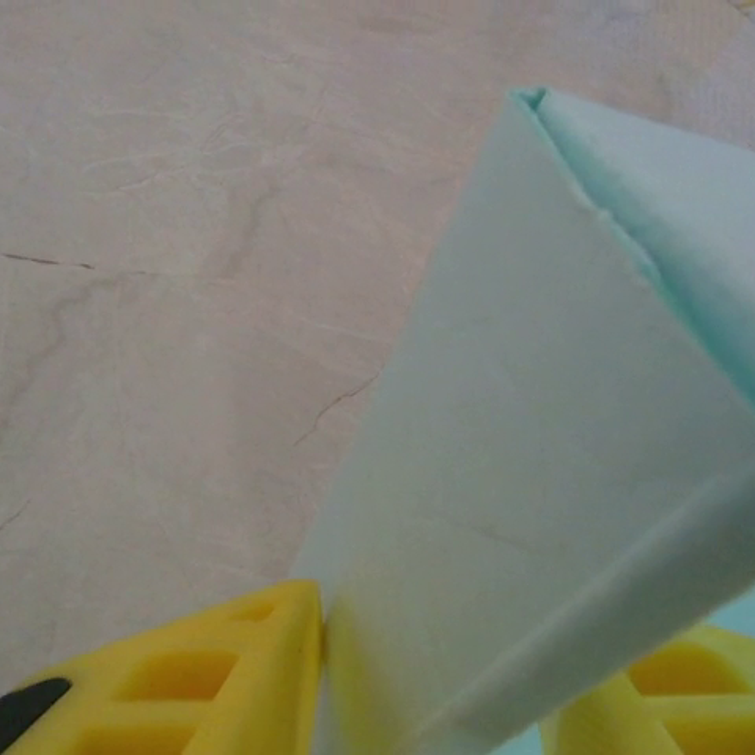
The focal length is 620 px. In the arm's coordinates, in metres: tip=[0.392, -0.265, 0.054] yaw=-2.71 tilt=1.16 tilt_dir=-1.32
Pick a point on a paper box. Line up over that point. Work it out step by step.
Paper box: pixel (585, 409)
Where the gripper would land: (424, 613)
Offset right in the image ≈ -0.009 m, ignoring height (the point only appears right of the landing spot because of the viewpoint)
Offset up in the image ≈ -0.001 m
Image right, in the arm's axes = (cos(yaw), sin(yaw)) = (cos(-2.71), sin(-2.71)) = (-0.908, -0.418)
Image up, in the arm's axes = (-sin(yaw), cos(yaw)) = (0.418, -0.908)
Move = offset right * image right + offset up * image up = -0.009 * (-0.908, -0.418) + (-0.001) * (0.418, -0.908) = (0.008, 0.005) m
Goal = tip + move = (0.392, -0.265) + (0.008, 0.005) = (0.400, -0.260) m
Distance to move = sqrt(0.008^2 + 0.005^2) = 0.009 m
Lined up before moving (within 0.02 m)? 0.009 < 0.02, so yes
